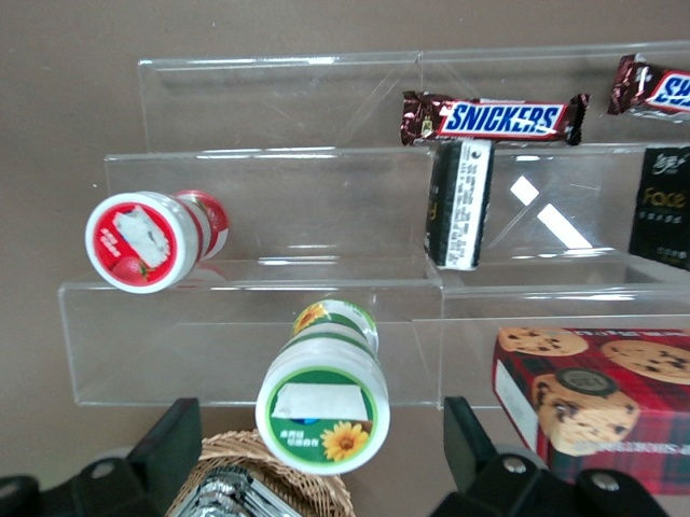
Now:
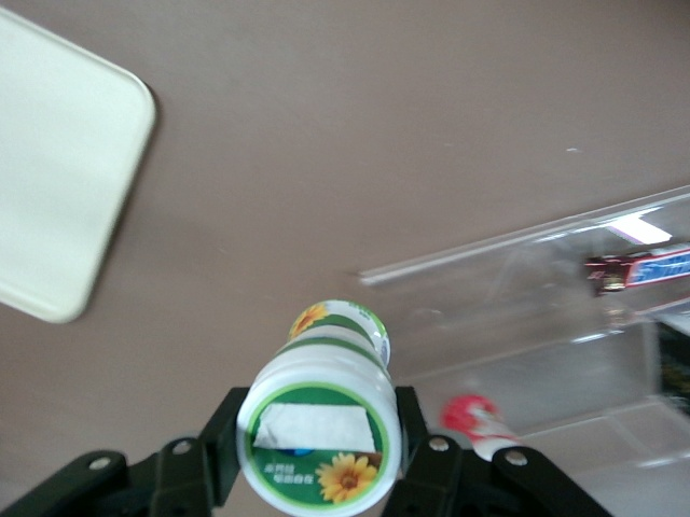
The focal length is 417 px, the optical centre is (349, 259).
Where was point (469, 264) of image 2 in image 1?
[278, 83]
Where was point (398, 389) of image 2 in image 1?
on the gripper
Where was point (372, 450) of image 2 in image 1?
moved
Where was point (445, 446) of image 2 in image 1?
on the gripper
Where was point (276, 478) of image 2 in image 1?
moved
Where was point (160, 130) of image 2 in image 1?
out of view
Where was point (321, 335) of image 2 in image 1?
moved
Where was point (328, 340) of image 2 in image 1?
moved
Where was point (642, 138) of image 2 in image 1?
out of view
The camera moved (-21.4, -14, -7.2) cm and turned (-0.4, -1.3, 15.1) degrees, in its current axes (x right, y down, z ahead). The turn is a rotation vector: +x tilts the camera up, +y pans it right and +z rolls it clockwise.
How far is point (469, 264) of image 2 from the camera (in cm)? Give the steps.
Same point in image 1: (278, 83)
Lens distortion: small
Corrected for the turn = (278, 83) rotated by (0.4, 1.3, -15.1) degrees = (244, 104)
Disparity in x = 244 - 469 = -225 px
Pixels from centre = 244 - 349 = -105 px
Depth = (focal length · move right - pixels from centre · move ahead) / disparity = (417 · (-21.4) - (-105) · (-7.2)) / (-225) = (-8923.8 - 756) / (-225) = -9679.8 / (-225) = 43.0 cm
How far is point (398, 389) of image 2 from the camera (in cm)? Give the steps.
Same point in image 1: it moves with the camera, so can't triangulate
Depth by eye ≈ 14.1 cm
